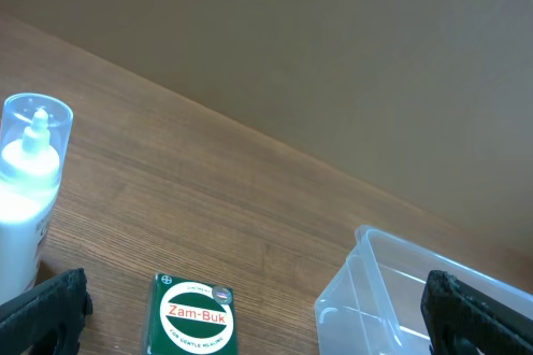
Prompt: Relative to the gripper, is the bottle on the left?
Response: yes

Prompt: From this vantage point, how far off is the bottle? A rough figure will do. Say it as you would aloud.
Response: sixteen centimetres

